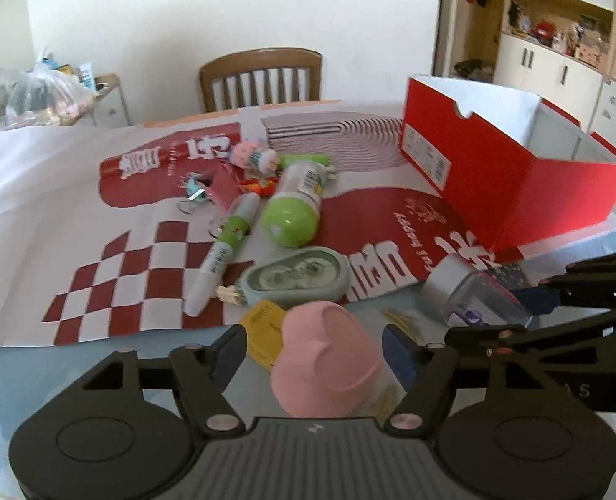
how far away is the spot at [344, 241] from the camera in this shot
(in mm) Approx. 277 mm.
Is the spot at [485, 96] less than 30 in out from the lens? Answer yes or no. Yes.
